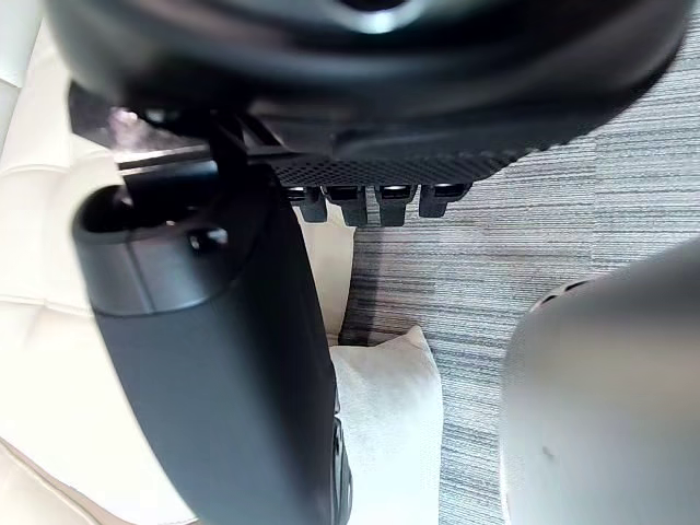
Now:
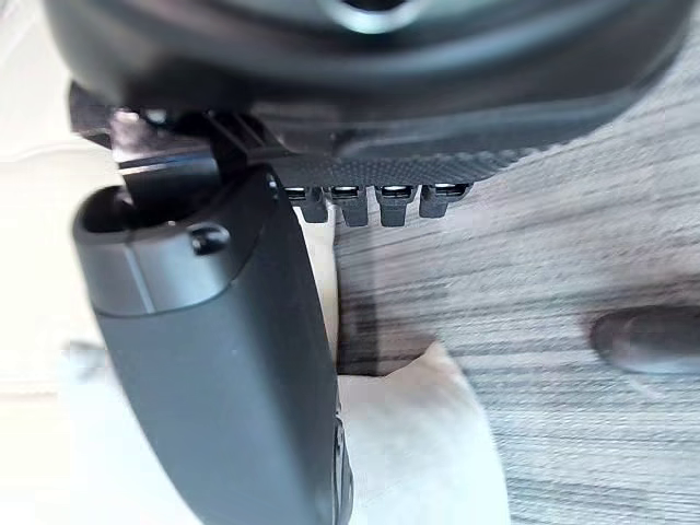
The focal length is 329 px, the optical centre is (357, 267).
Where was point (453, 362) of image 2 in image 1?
[426, 342]
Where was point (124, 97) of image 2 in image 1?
on the gripper
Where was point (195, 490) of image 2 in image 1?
on the gripper
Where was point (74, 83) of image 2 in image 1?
on the gripper
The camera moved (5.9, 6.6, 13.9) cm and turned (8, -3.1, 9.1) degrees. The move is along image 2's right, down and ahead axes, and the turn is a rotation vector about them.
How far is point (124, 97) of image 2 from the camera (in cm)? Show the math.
Match in image 1: it moves with the camera, so can't triangulate
Estimated depth ≈ 4.9 cm
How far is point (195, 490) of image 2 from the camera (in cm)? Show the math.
Match in image 1: it moves with the camera, so can't triangulate
Estimated depth ≈ 6.3 cm
